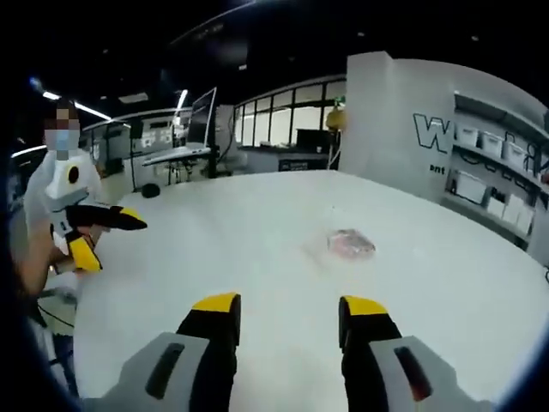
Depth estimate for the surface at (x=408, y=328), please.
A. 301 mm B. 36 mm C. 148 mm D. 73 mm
C
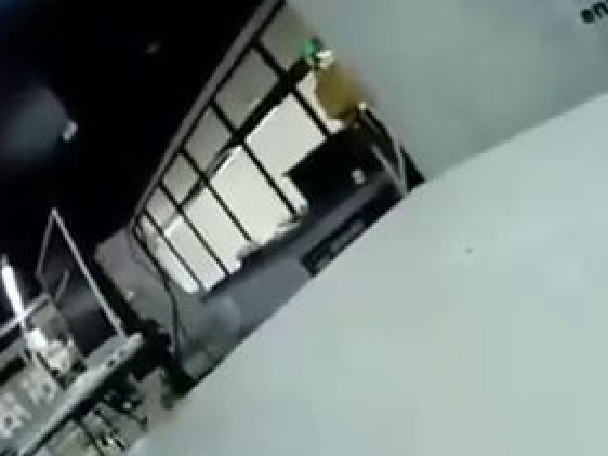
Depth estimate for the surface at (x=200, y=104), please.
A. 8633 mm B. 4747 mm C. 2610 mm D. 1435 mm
B
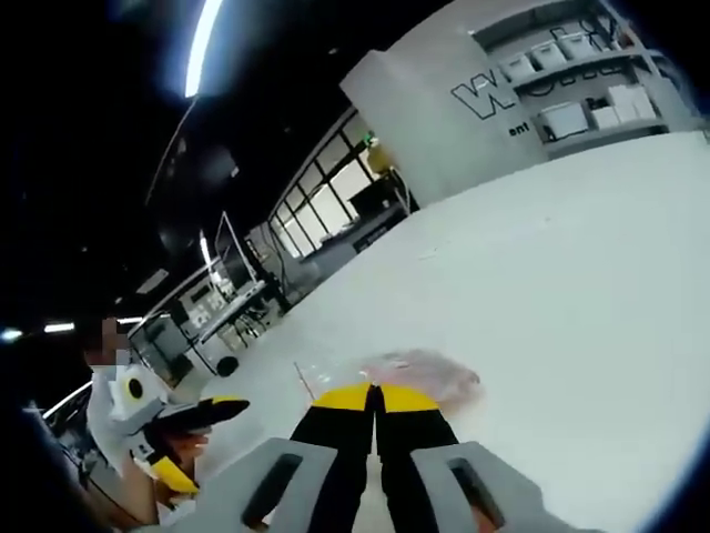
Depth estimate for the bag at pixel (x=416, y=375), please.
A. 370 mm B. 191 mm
B
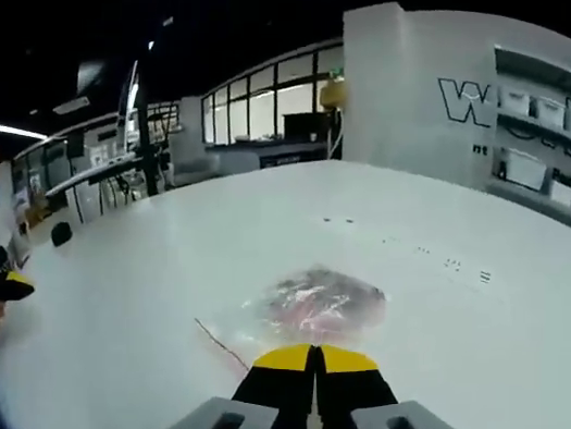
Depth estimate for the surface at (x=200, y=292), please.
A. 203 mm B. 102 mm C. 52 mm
A
